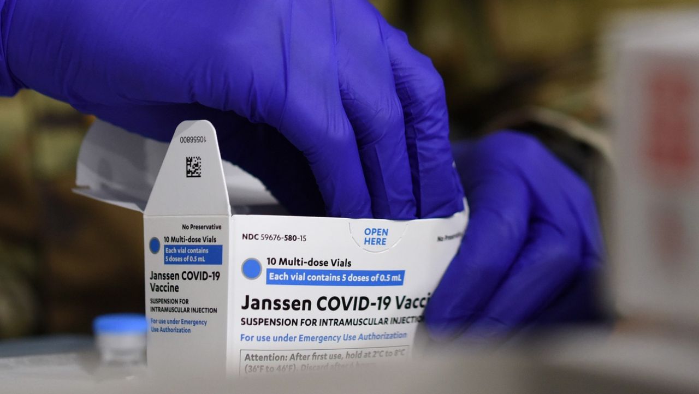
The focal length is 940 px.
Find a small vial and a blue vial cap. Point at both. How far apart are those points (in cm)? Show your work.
Small vial: at (121, 337), depth ≈ 26.1 cm
Blue vial cap: at (120, 323), depth ≈ 26.1 cm
Difference in the image plane ≈ 0.4 cm
Depth difference = 26.1 - 26.1 = 0.0 cm
Total distance = sqrt(difference in the image plane^2 + depth difference^2) = sqrt(0.4^2 + 0.0^2) = 0.4 cm
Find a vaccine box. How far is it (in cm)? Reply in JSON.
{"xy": [260, 262], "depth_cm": 24.6}
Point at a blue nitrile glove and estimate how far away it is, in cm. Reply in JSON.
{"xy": [517, 244], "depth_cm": 29.3}
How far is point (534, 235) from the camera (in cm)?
30.4
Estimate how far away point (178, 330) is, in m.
0.248
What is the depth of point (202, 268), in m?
0.246
